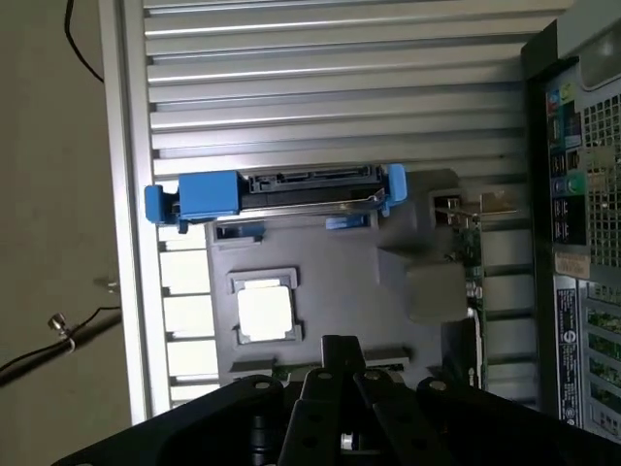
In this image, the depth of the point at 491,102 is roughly 32.3 cm.
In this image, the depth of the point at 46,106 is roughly 116.6 cm.
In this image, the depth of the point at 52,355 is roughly 45.9 cm.
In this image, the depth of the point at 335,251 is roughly 32.2 cm.
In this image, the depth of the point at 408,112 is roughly 32.5 cm.
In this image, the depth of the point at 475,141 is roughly 32.6 cm.
